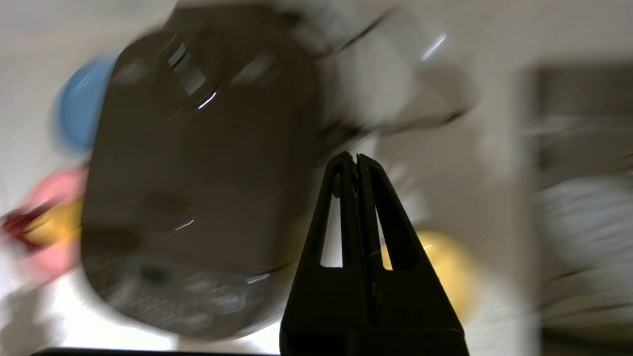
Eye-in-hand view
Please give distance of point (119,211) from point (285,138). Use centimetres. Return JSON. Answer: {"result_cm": 18.0}
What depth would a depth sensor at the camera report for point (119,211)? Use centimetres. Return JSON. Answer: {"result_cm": 33.5}
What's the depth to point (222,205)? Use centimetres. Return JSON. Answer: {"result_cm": 31.4}
